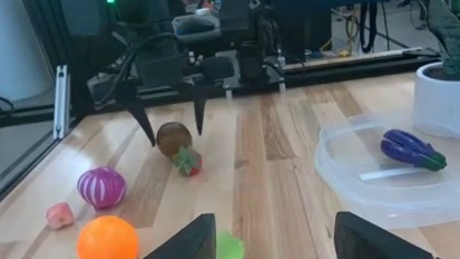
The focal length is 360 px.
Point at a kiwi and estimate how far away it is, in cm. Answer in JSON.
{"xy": [175, 138], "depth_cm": 49.3}
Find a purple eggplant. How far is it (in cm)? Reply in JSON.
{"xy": [404, 149], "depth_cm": 40.0}
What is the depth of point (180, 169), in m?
0.469
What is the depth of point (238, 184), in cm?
43.9
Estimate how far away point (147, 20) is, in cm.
41.6
